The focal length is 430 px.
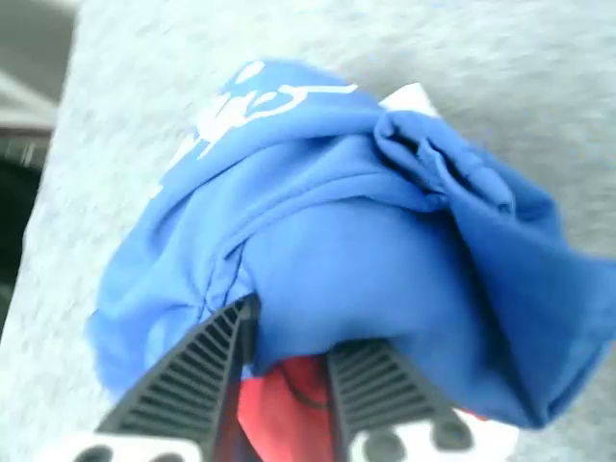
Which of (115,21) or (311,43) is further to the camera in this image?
(115,21)

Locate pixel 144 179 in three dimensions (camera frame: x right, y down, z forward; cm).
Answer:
(-13.3, -4.3, 35.9)

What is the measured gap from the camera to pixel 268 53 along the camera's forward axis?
34.3 cm

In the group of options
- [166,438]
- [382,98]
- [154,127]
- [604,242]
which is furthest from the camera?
[154,127]

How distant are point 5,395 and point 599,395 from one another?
0.439 m

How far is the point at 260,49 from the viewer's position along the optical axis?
1.134 ft

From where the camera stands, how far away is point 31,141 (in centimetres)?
140.6

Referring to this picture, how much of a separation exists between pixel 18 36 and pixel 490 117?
83.2 centimetres

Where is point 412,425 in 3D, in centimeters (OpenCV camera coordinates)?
(1.9, 3.5, 7.8)

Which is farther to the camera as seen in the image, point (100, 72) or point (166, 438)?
point (100, 72)

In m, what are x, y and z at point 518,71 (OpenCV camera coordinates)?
(0.140, -0.106, 0.288)

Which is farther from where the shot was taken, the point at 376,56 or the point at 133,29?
the point at 133,29

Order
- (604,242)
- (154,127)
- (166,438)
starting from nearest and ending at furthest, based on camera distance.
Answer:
1. (166,438)
2. (604,242)
3. (154,127)

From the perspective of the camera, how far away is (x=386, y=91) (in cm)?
31.2

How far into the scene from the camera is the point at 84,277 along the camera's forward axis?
14.16 inches

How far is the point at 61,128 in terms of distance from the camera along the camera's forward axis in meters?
0.392

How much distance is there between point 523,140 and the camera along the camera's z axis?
281mm

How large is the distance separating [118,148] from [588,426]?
38.9cm

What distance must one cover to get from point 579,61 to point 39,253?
1.433ft

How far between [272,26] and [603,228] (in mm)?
274

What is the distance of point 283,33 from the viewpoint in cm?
34.2

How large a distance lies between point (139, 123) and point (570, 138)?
0.323 m

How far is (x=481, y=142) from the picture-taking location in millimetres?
288
